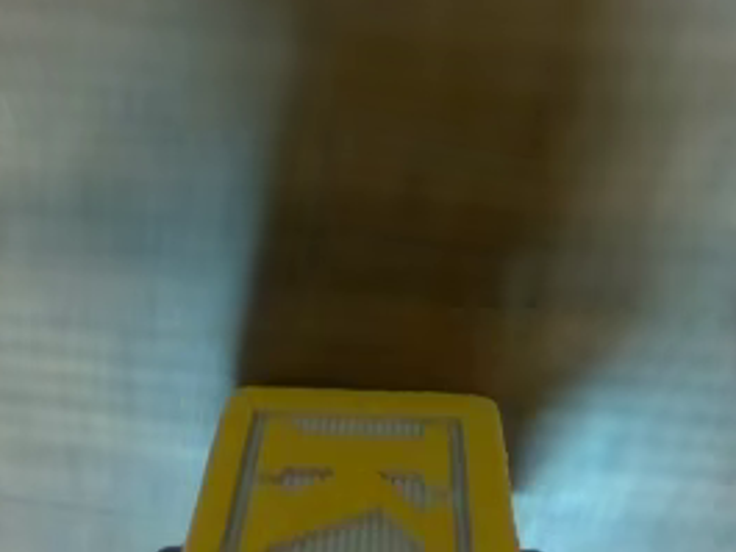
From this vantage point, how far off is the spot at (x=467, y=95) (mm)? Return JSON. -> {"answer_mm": 83}
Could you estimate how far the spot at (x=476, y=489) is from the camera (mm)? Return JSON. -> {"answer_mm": 85}
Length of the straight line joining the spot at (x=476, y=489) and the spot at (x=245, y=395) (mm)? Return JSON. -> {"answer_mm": 27}
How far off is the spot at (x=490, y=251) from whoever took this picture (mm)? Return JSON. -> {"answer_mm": 90}
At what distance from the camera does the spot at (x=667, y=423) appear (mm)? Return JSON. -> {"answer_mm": 98}
